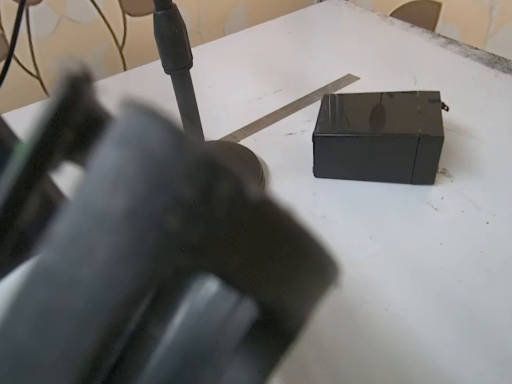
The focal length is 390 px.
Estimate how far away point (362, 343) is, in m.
0.242
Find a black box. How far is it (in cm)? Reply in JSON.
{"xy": [378, 137], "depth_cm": 31.4}
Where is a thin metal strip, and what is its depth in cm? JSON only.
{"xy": [347, 79], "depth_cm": 47.1}
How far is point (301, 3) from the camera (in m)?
0.712
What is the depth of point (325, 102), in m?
0.363
